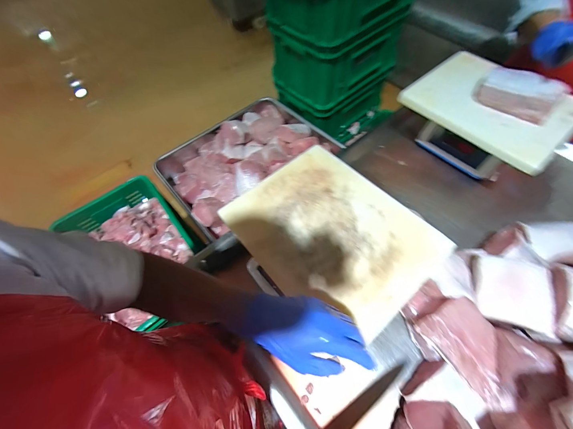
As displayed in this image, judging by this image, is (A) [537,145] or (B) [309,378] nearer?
(B) [309,378]

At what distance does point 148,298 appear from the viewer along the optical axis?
1.141 feet

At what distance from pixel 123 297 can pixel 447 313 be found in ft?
1.797

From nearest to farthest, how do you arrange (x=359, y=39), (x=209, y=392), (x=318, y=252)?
(x=209, y=392) < (x=318, y=252) < (x=359, y=39)

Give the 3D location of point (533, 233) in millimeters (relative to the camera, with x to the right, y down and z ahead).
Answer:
(612, 48, 606)

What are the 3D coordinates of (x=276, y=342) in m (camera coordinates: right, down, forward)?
(-0.012, 0.154, 0.294)

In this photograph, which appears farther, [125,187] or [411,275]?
[125,187]

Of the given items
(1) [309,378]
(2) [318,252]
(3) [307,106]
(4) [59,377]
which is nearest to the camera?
(4) [59,377]

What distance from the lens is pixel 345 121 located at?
1283 millimetres

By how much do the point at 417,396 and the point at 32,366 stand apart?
1.849ft

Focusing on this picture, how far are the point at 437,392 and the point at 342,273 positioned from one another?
0.932 feet

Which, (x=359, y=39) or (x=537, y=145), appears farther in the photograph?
(x=359, y=39)

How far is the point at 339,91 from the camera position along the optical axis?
1061mm

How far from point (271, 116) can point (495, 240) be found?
0.988m

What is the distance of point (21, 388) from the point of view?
13.6 cm

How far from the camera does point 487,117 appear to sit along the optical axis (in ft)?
2.132

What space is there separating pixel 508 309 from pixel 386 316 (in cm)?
24.4

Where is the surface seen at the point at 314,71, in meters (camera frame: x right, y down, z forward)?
(0.117, -0.590, 1.010)

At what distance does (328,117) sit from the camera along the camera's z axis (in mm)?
1144

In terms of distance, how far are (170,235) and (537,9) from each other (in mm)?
1364

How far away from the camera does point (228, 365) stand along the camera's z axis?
0.397 m

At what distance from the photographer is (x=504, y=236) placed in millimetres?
596

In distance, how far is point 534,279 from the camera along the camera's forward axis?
460 millimetres
